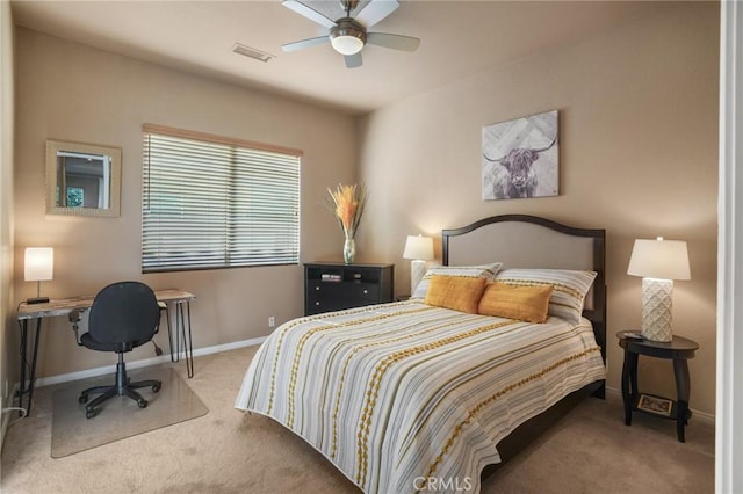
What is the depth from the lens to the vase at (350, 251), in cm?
464.1
